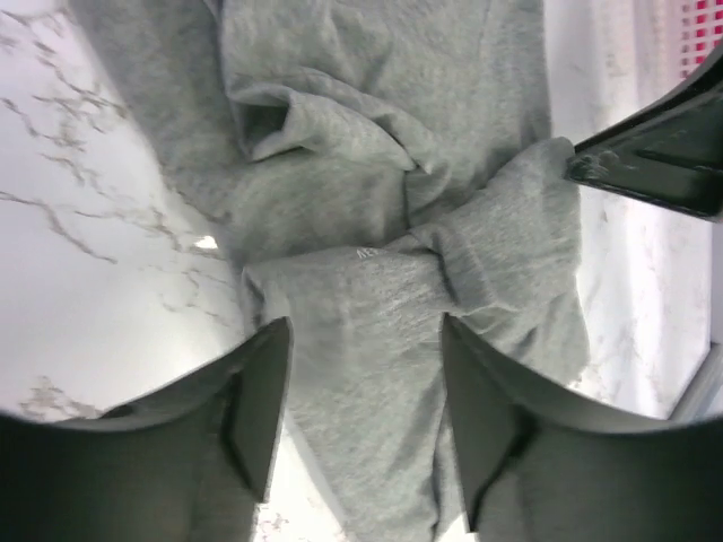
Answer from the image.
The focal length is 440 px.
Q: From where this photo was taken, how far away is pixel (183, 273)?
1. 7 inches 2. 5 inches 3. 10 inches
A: 1
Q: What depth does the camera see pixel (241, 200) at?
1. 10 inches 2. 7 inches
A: 2
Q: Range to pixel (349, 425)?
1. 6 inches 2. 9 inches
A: 2
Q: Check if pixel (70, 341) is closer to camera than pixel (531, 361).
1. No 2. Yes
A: 2
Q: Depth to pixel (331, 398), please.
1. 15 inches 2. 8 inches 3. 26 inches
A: 2
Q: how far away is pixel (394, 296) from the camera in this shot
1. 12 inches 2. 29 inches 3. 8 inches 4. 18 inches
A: 3
